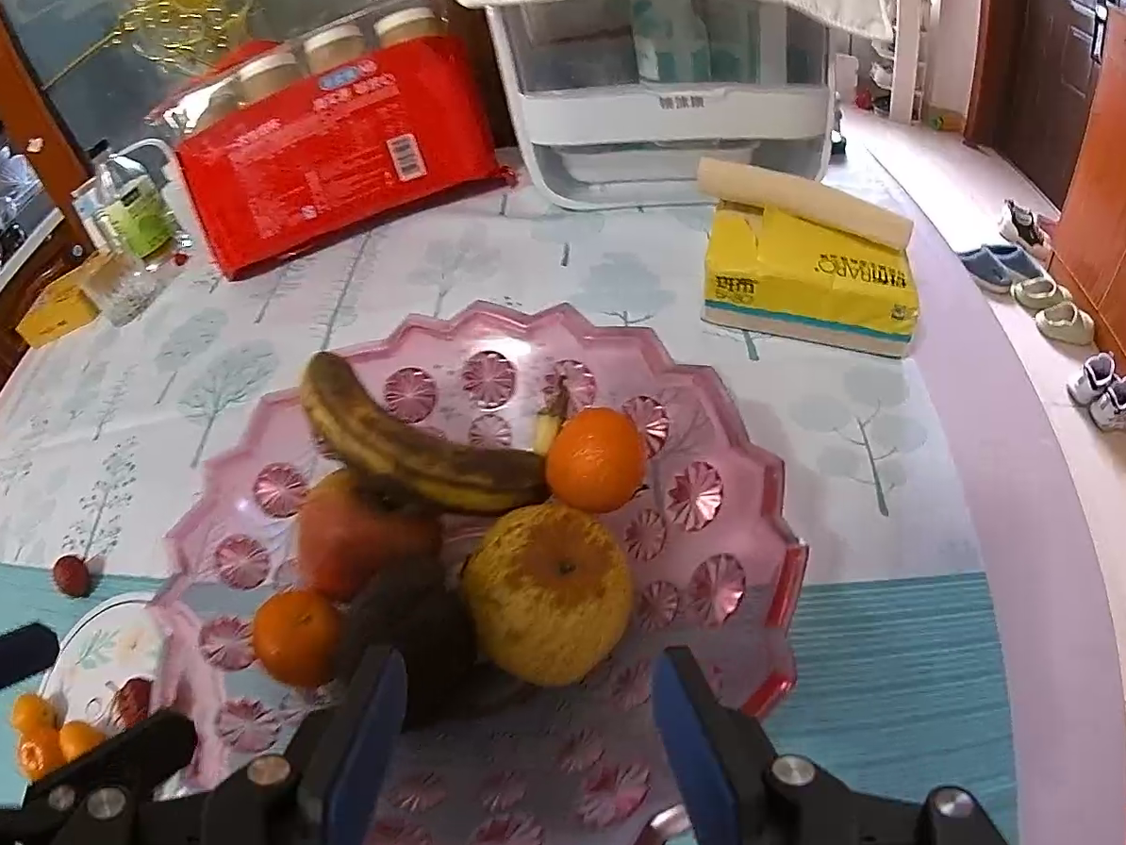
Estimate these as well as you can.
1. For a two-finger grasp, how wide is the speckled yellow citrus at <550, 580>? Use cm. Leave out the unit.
6.3
